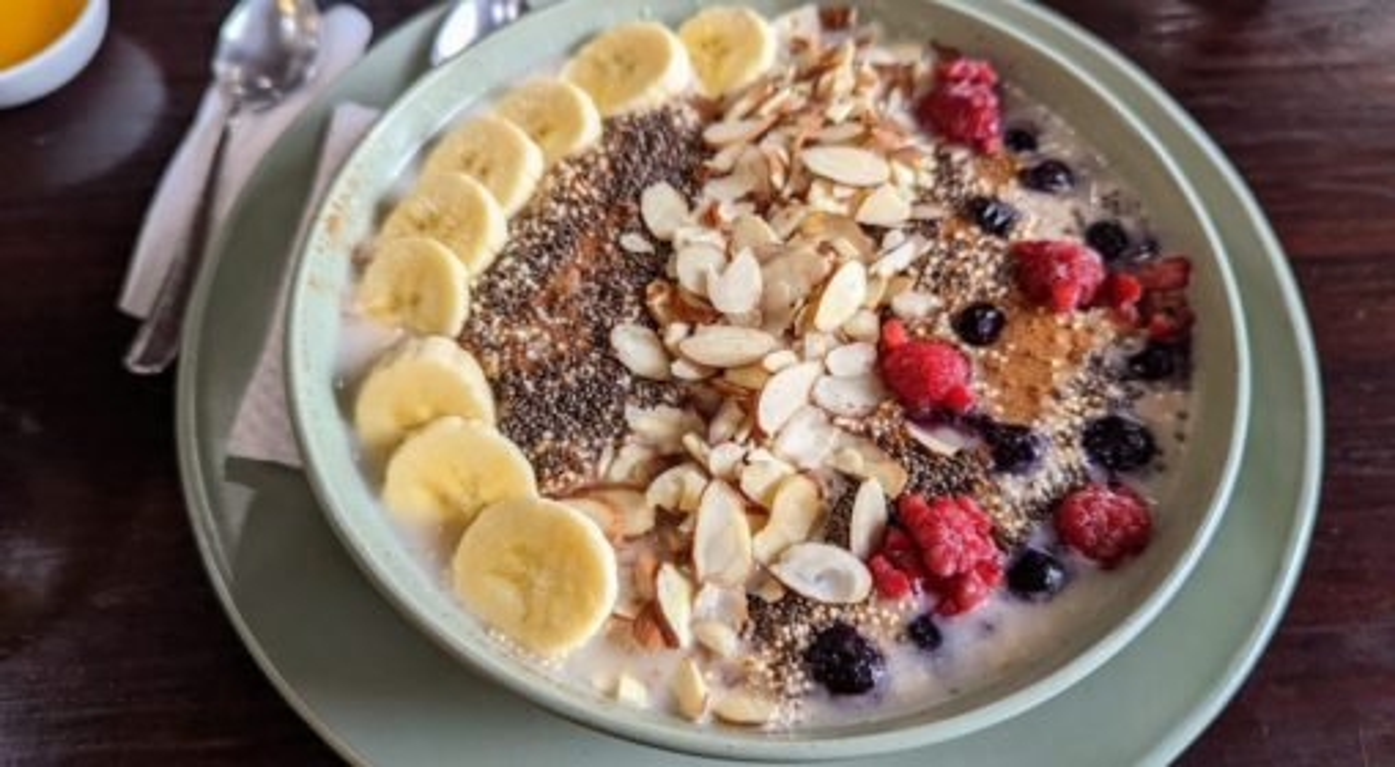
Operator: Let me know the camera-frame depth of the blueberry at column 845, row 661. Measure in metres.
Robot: ~0.409 m
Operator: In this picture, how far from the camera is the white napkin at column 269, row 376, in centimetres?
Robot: ~45.6 cm
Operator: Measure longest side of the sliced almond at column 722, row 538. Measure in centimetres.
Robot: ~2.1 cm
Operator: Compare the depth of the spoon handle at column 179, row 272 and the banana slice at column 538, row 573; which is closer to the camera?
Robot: the banana slice
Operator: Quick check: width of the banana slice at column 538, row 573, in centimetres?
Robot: ~3.2 cm
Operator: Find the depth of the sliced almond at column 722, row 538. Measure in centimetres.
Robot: ~41.9 cm
